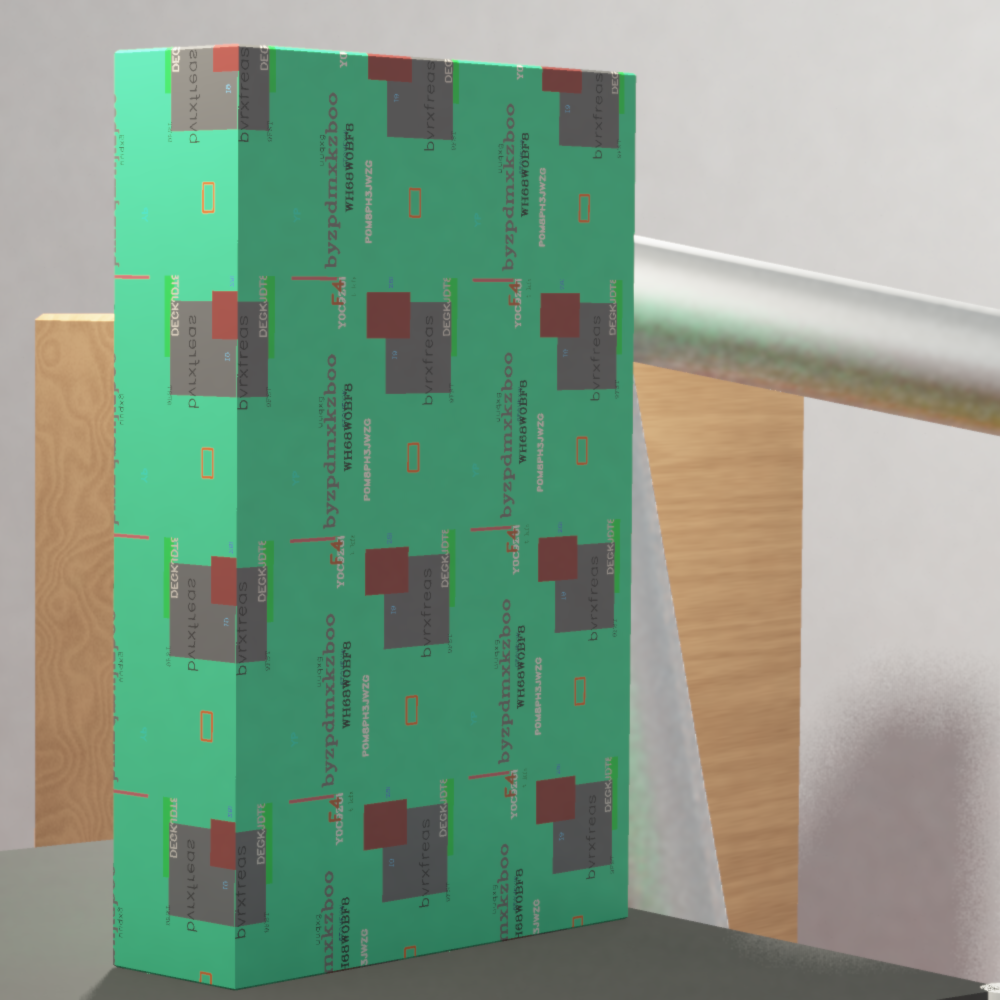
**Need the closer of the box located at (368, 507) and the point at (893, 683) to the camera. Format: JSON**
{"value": "box located at (368, 507)"}

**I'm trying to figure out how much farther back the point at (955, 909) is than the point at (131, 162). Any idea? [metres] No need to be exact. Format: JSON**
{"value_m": 2.7}

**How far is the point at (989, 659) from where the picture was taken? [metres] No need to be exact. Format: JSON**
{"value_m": 3.9}

